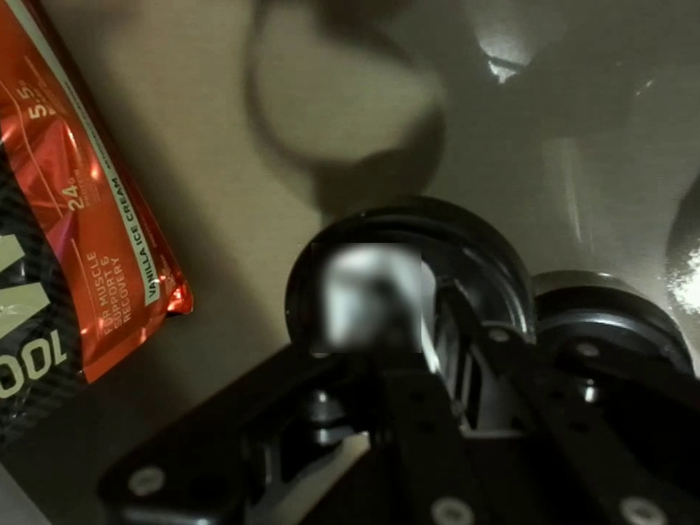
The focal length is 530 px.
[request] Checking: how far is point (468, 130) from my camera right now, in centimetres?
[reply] Approx. 26.8 centimetres
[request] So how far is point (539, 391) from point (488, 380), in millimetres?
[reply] Approx. 20 millimetres
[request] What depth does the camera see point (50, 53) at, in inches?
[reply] Approx. 11.7 inches
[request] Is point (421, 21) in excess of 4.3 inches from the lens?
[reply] Yes
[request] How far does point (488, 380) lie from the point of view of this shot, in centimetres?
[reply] Approx. 12.0 centimetres
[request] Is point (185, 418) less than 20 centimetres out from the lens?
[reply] Yes
